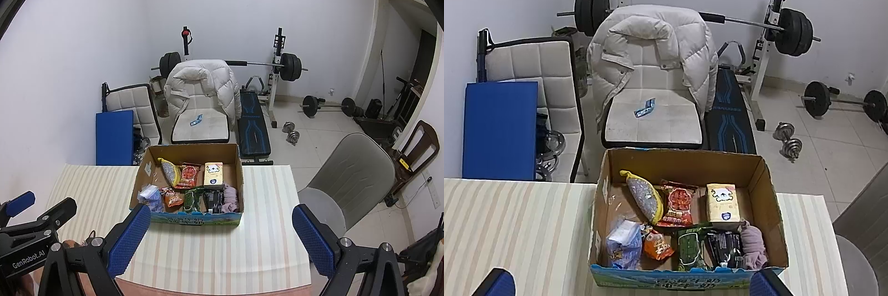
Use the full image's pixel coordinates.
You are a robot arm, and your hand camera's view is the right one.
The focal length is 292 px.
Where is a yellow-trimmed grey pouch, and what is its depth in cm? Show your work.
Position in the image: (645, 196)
Endpoints: (632, 174), (660, 219)
Span in pixels = √((660 − 632)² + (219 − 174)²) = 53 px
Actual span ≈ 10.9 cm
Distance from the camera = focal length × actual span ÷ span in pixels = 292 × 10.9 ÷ 53 = 60.1 cm
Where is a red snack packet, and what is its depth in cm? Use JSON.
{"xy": [678, 203], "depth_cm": 56.7}
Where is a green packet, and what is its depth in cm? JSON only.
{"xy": [690, 250], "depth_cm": 49.2}
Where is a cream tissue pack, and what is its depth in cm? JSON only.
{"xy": [721, 203], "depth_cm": 54.4}
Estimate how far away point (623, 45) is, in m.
1.18
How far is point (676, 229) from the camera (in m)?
0.56
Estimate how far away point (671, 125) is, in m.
1.20
